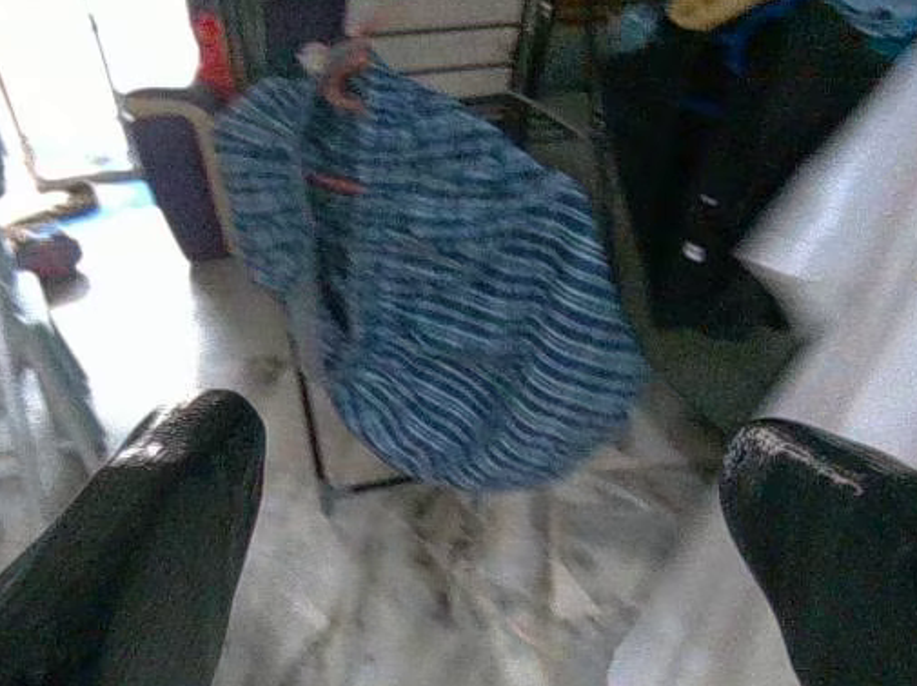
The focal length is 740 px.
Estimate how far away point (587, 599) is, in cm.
100.8
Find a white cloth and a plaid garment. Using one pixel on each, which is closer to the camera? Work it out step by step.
White cloth: at (896, 238), depth ≈ 38.2 cm
Plaid garment: at (453, 289), depth ≈ 59.5 cm
Depths: 38.2 < 59.5
Closer to the camera: white cloth
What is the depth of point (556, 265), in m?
0.551
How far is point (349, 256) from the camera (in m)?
0.619
